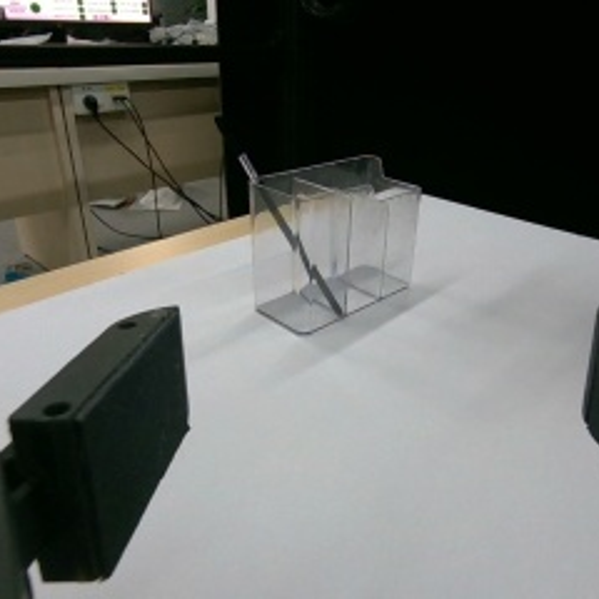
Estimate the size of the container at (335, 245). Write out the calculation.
True size: about 12.7 cm
Edges: (330, 163), (330, 323)
Apparent size = 323 - 163 = 160 px
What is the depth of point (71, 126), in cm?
146.9
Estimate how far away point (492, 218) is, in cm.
64.8
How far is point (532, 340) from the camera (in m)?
0.400
